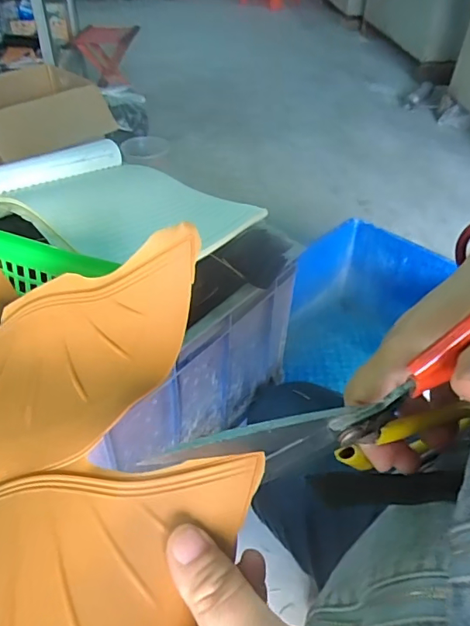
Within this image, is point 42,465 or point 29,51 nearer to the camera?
point 42,465

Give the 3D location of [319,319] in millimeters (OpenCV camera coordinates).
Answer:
(208, 17, 1218)

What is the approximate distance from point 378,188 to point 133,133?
95.8cm

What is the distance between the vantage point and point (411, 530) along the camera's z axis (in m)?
0.261

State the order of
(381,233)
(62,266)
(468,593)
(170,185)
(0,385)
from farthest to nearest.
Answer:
(381,233)
(170,185)
(62,266)
(0,385)
(468,593)

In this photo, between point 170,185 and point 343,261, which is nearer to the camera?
point 170,185

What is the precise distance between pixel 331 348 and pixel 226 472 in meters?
1.005

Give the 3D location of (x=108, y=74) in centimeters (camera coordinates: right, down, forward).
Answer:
(-61.6, -116.5, 237.6)

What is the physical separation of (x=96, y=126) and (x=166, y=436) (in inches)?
57.49

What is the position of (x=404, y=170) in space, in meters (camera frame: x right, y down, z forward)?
(0.674, -0.570, 1.995)

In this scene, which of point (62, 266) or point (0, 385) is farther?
point (62, 266)

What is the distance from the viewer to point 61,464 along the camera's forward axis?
0.668 ft

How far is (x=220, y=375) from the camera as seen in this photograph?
547mm

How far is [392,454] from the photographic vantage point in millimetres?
262

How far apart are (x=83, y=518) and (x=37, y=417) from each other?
0.188 ft

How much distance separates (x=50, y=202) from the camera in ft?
1.722

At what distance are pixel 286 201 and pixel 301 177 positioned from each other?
15.4 cm

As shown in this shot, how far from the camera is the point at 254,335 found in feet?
1.851

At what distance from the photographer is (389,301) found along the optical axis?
1186mm

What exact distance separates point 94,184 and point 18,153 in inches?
46.68

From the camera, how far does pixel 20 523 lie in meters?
0.187

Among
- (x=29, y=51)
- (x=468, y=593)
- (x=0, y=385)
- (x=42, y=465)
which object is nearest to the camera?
(x=468, y=593)

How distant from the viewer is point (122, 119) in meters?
1.838
